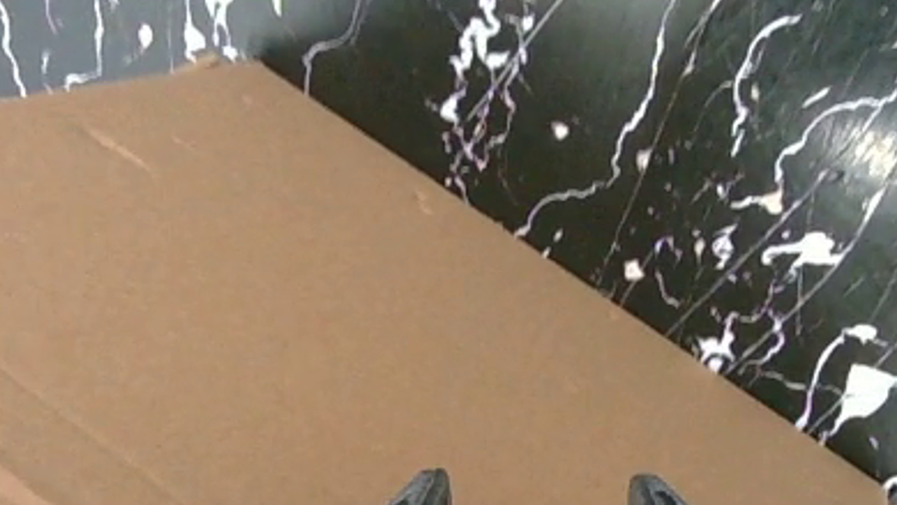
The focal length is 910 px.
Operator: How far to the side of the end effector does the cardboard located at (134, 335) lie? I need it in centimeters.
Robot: The horizontal offset in the image from the tool tip to the cardboard located at (134, 335) is 7.8 centimeters left.
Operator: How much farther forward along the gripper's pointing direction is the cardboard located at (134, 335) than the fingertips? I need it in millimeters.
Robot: Depth-wise, along the approach, the cardboard located at (134, 335) lies in front of the fingers by 35 millimeters.
